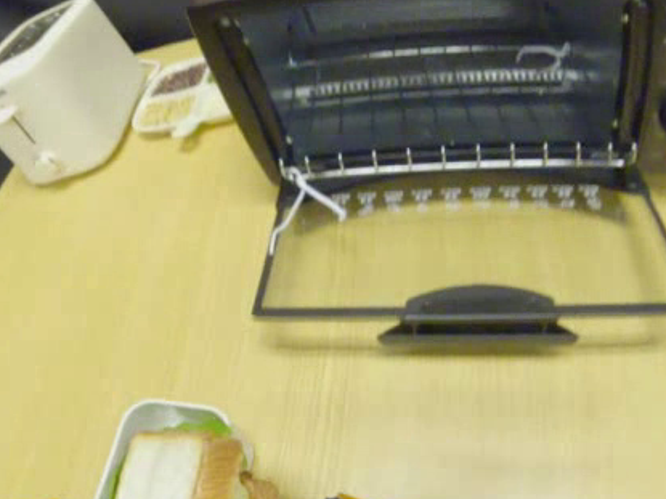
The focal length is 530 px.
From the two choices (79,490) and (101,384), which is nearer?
(79,490)

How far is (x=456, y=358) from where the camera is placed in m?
0.296

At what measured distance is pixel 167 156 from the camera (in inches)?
19.61

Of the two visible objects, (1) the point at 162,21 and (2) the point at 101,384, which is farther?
(1) the point at 162,21

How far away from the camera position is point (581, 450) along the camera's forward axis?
240mm

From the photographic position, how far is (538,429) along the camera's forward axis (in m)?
0.254

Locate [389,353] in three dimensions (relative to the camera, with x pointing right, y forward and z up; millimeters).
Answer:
(35, 307, -69)

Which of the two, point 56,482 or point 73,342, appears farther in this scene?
point 73,342

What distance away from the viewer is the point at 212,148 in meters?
0.489

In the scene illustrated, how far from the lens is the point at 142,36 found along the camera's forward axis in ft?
2.375

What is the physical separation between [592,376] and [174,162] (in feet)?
1.350

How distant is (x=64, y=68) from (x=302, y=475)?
1.467ft

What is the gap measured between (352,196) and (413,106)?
0.331 feet

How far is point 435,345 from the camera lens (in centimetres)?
30.5

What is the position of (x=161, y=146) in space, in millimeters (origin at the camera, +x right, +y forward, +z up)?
(-170, 513, 125)

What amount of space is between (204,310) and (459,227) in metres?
0.192

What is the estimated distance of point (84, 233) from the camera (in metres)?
0.455
